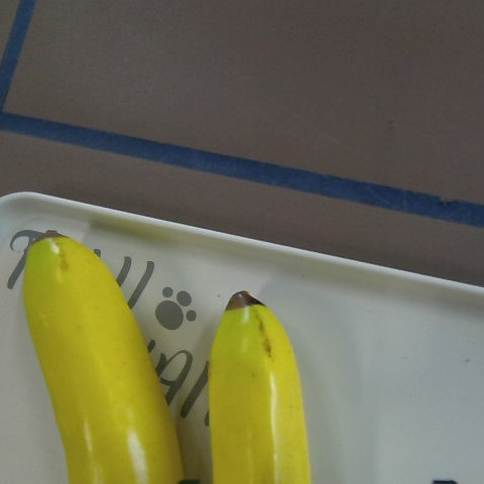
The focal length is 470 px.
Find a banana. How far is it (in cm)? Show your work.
Position in the image: (257, 422)
Edges: (209, 392), (300, 386)
Apparent span = sqrt((300 - 209)^2 + (392 - 386)^2) = 91 px
Real span ≈ 3.5 cm
Depth = focal length * real span / apparent span = 470 * 3.5 / 91 = 18.1 cm
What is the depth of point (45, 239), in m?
0.205
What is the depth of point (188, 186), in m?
0.226
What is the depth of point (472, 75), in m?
0.209
